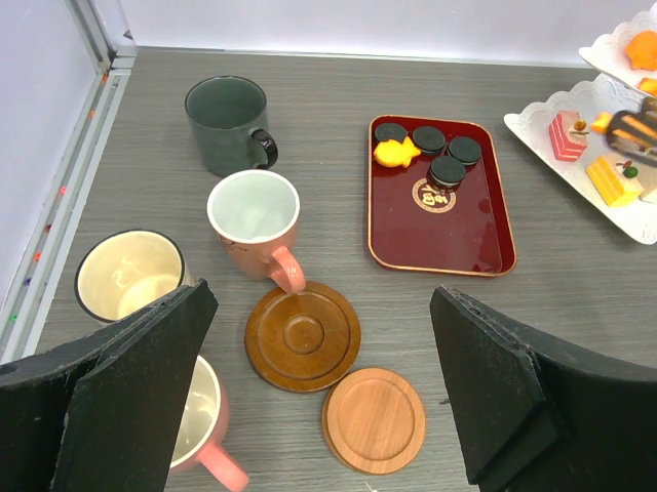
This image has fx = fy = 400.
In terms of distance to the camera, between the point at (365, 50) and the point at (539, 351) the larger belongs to the point at (365, 50).
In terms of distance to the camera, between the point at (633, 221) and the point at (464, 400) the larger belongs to the point at (633, 221).
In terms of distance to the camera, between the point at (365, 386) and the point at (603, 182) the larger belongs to the point at (603, 182).
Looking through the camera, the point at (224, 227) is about 37.9cm away.
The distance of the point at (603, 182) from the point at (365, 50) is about 40.9cm.
